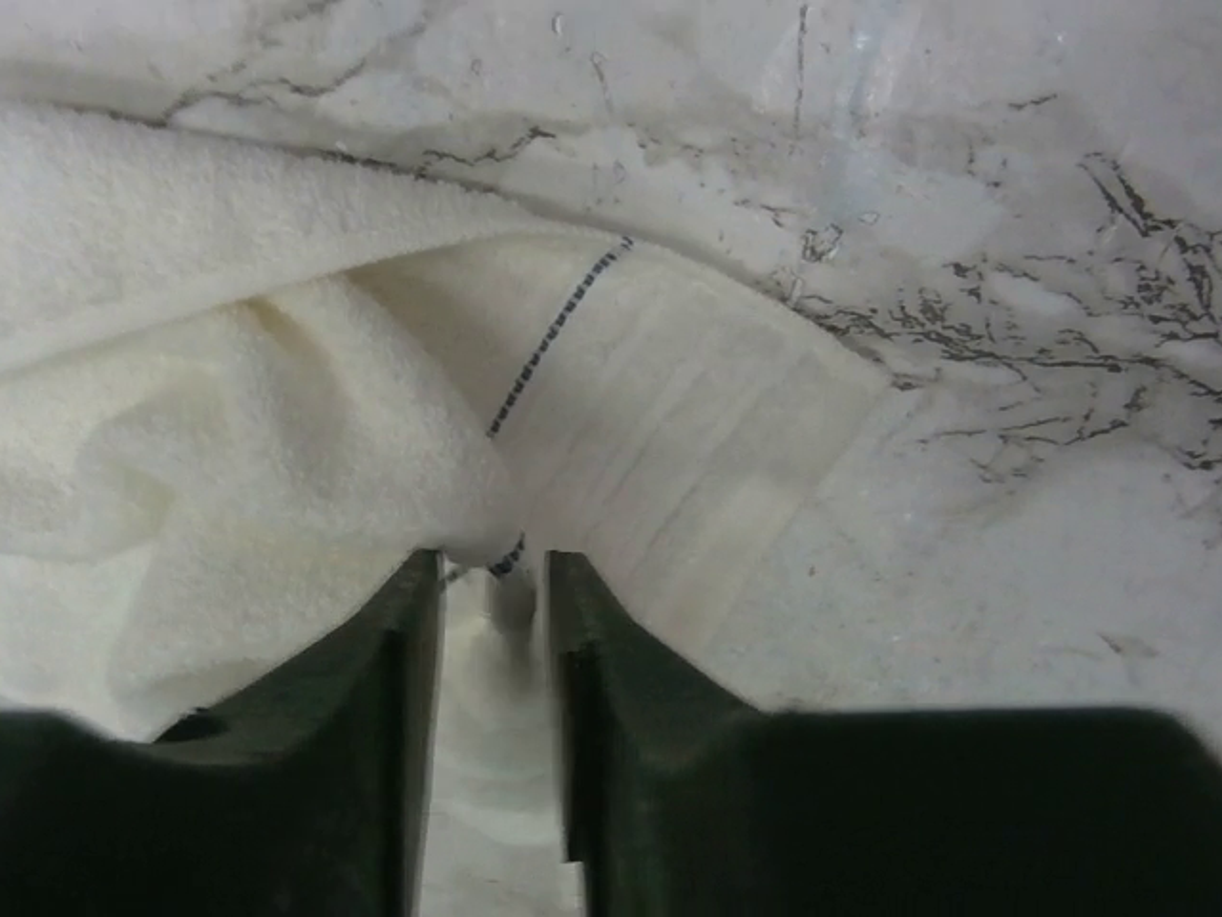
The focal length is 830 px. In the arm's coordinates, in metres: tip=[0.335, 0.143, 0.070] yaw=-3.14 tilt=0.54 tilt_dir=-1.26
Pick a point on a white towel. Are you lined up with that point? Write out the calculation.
White towel: at (149, 371)
Spot straight below the gripper: (505, 547)
Error right in the picture ~ -0.085 m
Error up in the picture ~ 0.024 m
Picture right, in the arm's axes = (cos(yaw), sin(yaw)) = (cos(-3.14), sin(-3.14)) = (-1.000, -0.002)
Picture up, in the arm's axes = (-sin(yaw), cos(yaw)) = (0.002, -1.000)
Move = error right * picture right + error up * picture up = -0.085 * (-1.000, -0.002) + 0.024 * (0.002, -1.000) = (0.085, -0.024) m
Target = tip + move = (0.335, 0.143) + (0.085, -0.024) = (0.420, 0.119) m
Distance to move = sqrt(0.085**2 + (-0.024)**2) = 0.088 m
Lined up (within 0.02 m)? 0.088 >= 0.02, so no
